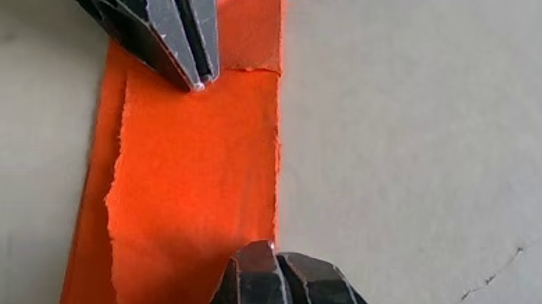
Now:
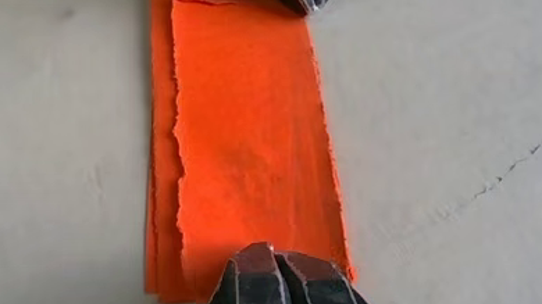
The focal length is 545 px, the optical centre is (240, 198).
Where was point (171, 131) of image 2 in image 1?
[103, 199]
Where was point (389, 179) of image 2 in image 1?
hidden
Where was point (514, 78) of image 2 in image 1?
[481, 194]
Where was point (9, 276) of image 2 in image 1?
out of view
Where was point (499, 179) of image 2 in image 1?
out of view
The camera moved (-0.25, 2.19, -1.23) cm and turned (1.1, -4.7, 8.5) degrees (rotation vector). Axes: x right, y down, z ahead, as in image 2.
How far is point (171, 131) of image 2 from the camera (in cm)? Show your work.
Match in image 1: (103, 199)
Lens distortion: small
Corrected for the turn = (103, 199) rotated by (-1.1, 4.7, -8.5) degrees = (152, 226)
Shift in y = 226 - 131 = 95 px
Pixels from centre = 226 - 198 = 28 px
Depth = (focal length * move down - pixels from centre * move ahead) / shift = (545 * 2.19 - 28 * (-1.23)) / 95 = (1193.55 - (-34.44)) / 95 = 1227.99 / 95 = 12.9 cm
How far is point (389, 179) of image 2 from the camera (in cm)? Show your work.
Match in image 1: hidden, so can't triangulate
Depth ~ 12.0 cm
